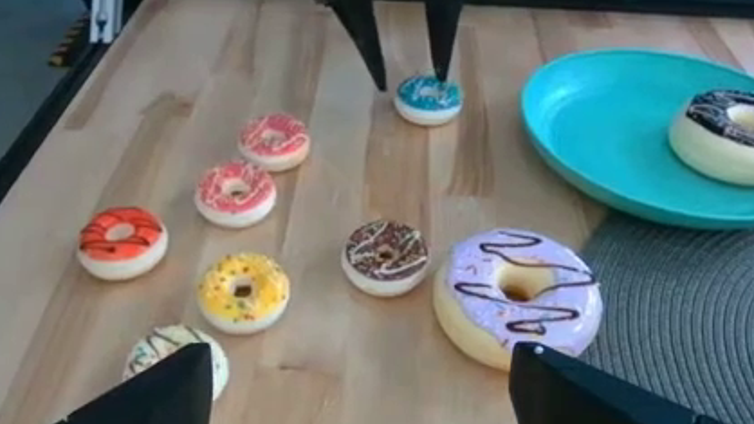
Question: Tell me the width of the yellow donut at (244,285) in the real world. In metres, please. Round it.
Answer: roughly 0.05 m

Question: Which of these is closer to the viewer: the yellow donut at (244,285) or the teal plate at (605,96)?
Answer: The yellow donut is nearer.

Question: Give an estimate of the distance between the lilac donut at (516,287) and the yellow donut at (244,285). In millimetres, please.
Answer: That's roughly 142 mm.

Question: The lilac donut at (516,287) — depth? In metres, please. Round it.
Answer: That's 0.31 m.

